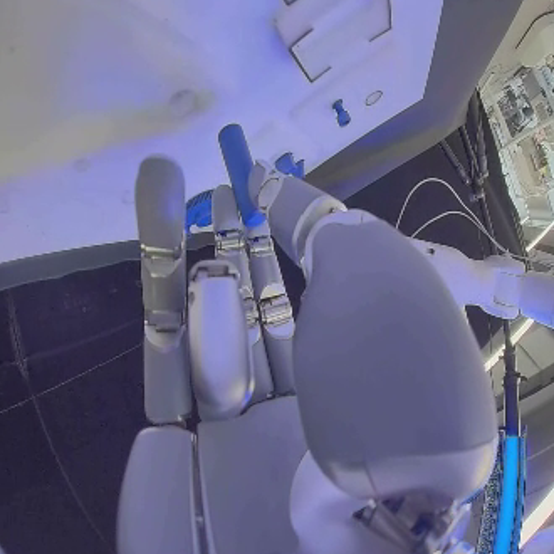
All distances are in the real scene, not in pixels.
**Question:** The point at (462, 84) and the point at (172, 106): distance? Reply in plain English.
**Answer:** The real-world distance between the point at (462, 84) and the point at (172, 106) is approximately 16.4 inches.

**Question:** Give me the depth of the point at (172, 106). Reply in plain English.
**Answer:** The distance from the camera to the point at (172, 106) is 5.0 inches.

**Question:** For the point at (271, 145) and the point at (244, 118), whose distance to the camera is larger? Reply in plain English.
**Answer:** Between the point at (271, 145) and the point at (244, 118), the object deeper in the scene is the point at (271, 145).

